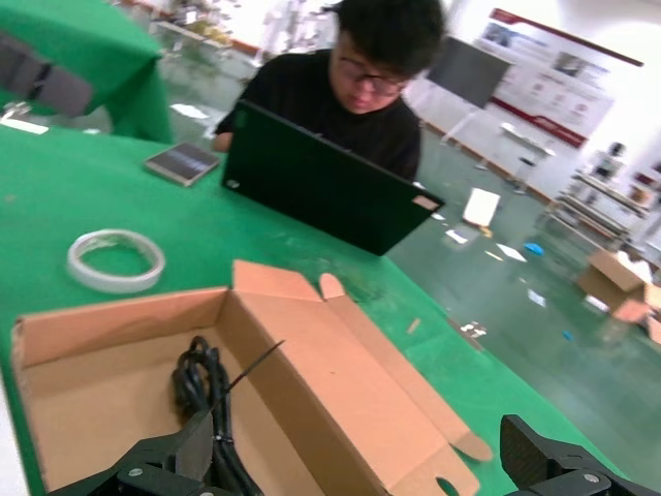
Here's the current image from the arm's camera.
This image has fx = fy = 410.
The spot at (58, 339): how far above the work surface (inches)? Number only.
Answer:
1.0
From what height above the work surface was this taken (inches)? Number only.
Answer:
12.1
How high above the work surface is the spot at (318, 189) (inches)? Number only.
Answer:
3.4
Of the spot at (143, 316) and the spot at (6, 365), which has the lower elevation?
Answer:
spot at (6, 365)
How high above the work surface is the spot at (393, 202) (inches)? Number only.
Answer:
5.1
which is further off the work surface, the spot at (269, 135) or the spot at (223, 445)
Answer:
spot at (269, 135)
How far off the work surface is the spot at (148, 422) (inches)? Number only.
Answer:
0.0
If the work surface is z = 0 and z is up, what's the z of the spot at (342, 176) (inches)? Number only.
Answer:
5.2
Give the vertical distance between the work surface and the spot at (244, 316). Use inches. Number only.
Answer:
1.6
